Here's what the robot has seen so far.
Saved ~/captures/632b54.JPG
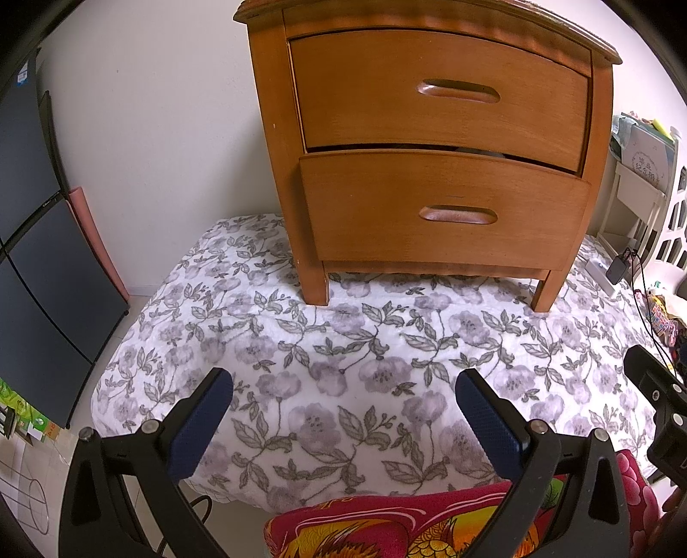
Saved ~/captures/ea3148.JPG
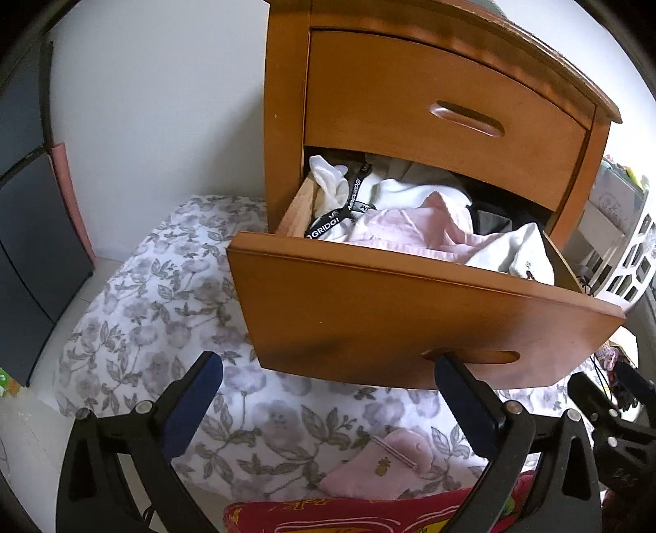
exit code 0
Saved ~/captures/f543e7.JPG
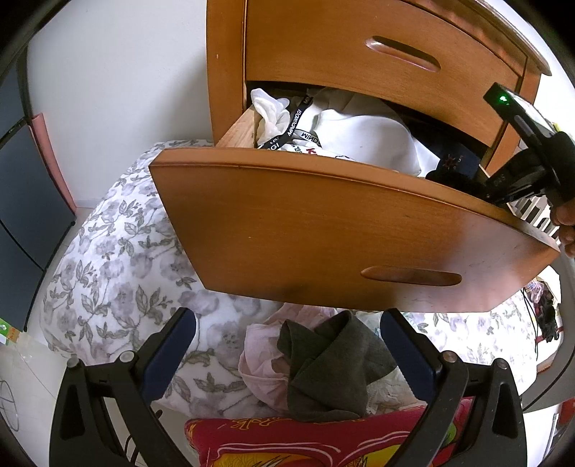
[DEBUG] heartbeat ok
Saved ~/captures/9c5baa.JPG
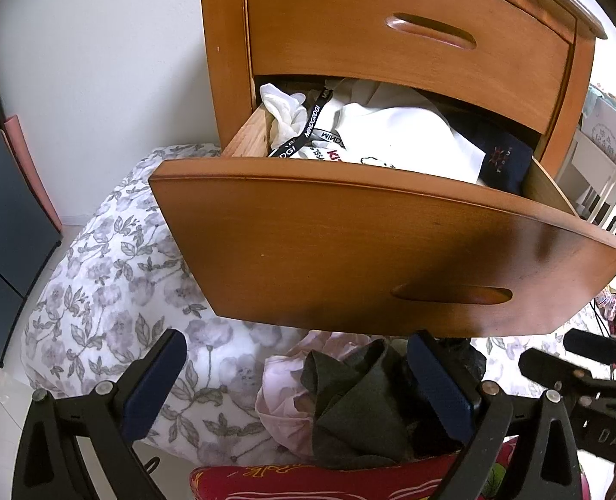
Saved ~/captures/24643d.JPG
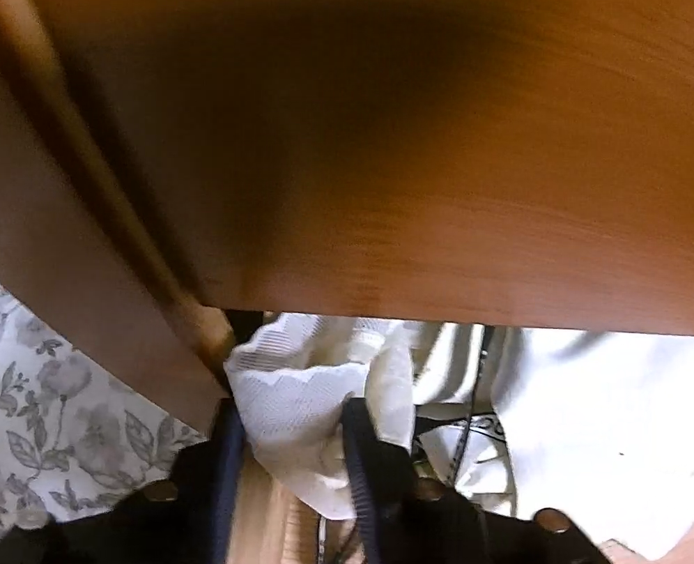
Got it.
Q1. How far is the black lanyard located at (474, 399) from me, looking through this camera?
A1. about 5.7 in

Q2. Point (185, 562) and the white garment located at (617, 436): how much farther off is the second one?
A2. about 3.0 in

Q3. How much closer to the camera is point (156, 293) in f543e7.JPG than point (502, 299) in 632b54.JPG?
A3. 4.4 in

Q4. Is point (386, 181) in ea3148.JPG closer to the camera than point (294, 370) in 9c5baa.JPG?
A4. no

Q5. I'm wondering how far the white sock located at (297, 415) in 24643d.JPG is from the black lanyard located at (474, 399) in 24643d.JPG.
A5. about 2.7 in

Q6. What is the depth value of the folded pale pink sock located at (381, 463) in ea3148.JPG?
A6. about 10.4 in

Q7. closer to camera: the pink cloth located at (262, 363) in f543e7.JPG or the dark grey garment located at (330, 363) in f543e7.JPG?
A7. the dark grey garment

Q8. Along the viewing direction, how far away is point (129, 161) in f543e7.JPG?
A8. about 28.9 in

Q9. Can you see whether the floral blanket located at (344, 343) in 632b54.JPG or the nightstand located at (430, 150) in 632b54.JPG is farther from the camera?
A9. the floral blanket

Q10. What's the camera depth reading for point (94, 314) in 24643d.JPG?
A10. about 3.5 in

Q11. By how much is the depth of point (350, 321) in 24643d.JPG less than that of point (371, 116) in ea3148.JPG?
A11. 4.1 in

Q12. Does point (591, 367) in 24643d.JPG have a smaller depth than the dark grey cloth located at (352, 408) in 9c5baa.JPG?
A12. yes

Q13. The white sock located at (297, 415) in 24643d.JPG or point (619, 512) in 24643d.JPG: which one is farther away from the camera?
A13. point (619, 512) in 24643d.JPG

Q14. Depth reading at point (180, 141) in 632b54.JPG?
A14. about 24.9 in

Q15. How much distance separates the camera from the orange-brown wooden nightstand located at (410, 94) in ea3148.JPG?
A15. about 8.3 in

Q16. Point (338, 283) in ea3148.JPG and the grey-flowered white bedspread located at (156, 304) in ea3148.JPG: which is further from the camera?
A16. the grey-flowered white bedspread located at (156, 304) in ea3148.JPG

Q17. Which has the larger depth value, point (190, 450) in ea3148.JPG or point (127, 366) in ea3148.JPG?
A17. point (127, 366) in ea3148.JPG

